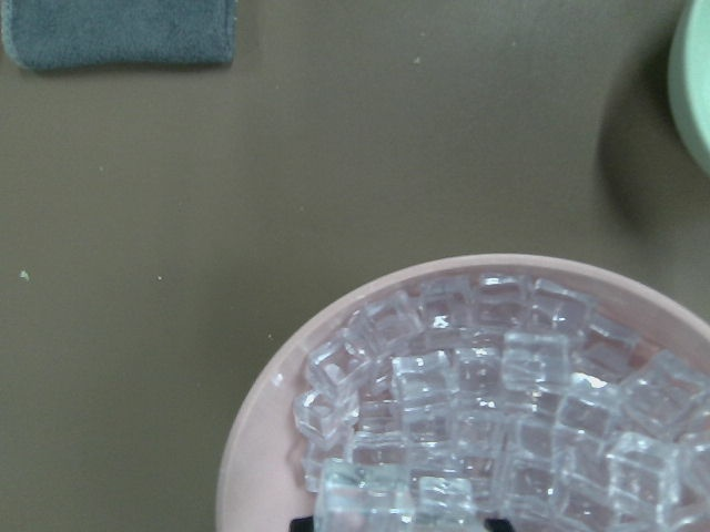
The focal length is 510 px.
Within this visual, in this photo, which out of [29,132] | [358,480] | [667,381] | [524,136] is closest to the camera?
[358,480]

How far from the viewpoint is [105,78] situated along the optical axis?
279 mm

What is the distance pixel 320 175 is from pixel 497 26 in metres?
0.114

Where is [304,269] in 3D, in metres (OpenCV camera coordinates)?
(-0.028, 0.003, 0.276)

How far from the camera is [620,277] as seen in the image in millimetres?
162

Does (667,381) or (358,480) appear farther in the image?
(667,381)

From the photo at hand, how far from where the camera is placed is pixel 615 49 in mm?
244

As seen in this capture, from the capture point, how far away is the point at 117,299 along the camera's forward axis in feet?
0.960

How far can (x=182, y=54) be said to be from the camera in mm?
262

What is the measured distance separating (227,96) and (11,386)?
21.7 centimetres

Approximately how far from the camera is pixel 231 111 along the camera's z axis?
10.71 inches

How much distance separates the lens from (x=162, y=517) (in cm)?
30.3

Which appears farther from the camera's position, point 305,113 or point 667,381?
point 305,113

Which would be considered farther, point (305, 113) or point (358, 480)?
point (305, 113)

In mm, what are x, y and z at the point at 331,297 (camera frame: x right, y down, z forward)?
(-14, 18, 276)

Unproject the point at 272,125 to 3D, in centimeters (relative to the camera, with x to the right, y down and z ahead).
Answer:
(-4.4, -7.3, 27.0)

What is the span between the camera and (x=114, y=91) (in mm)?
279

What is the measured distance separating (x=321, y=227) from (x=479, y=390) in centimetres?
11.5

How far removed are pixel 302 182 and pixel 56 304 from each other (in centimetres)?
16.3

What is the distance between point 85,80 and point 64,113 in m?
0.022

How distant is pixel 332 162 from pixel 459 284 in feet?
0.337

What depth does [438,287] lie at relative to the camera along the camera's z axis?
0.206 metres

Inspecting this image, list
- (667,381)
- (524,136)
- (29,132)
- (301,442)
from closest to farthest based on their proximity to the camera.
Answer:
(667,381), (301,442), (524,136), (29,132)
